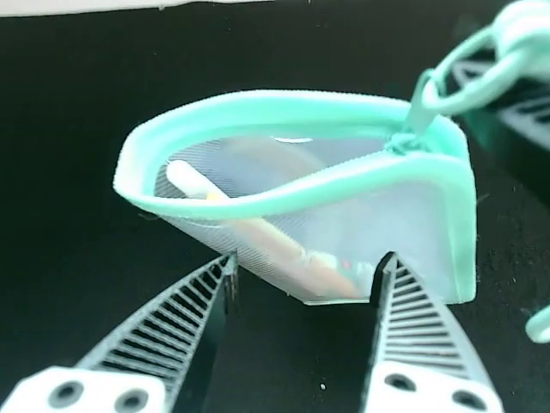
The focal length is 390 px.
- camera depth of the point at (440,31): 41.8 cm
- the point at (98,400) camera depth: 7.3 cm
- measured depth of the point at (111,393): 7.3 cm
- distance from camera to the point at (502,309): 30.5 cm
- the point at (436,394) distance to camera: 7.6 cm
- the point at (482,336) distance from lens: 30.0 cm
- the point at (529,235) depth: 32.3 cm
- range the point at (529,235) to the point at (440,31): 23.6 cm
